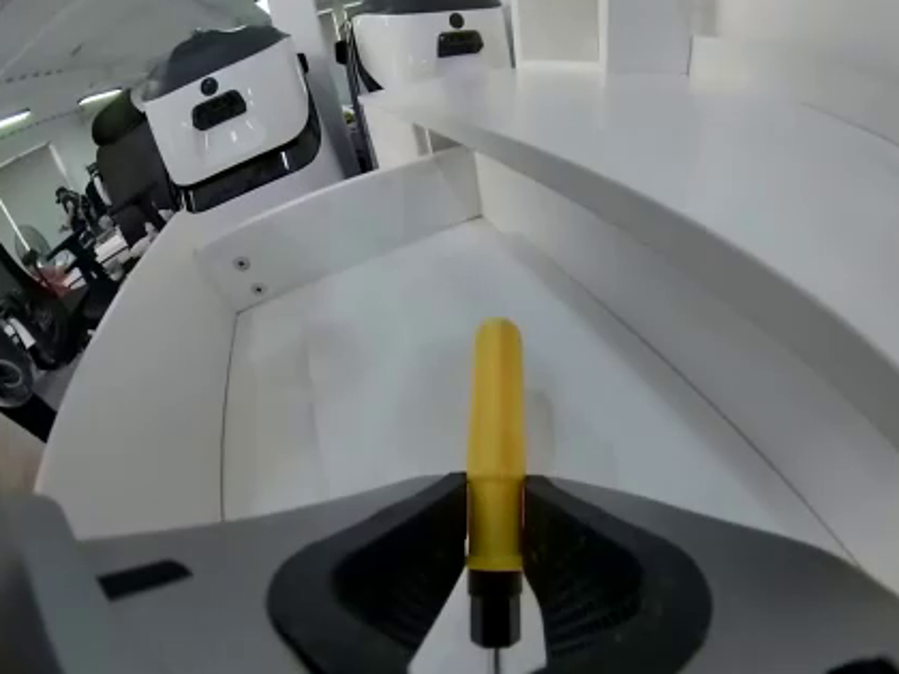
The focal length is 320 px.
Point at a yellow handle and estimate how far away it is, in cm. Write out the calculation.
Position in the image: (497, 366)
Endpoints: (469, 445), (523, 445)
Span in pixels = 523 - 469 = 54 px
True span ≈ 2.0 cm
Depth = focal length × true span / span in pixels = 320 × 2.0 / 54 = 11.9 cm
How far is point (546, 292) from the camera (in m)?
0.238
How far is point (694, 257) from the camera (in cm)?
7.9
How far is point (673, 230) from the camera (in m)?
0.083
